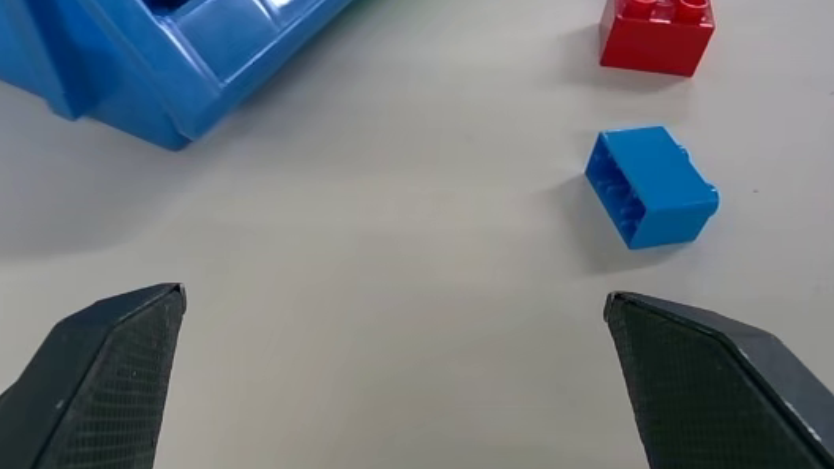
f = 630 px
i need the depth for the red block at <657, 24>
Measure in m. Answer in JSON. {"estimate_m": 0.208}
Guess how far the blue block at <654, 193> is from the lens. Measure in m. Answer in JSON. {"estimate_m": 0.160}
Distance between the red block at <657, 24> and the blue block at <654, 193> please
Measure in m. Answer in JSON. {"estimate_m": 0.083}
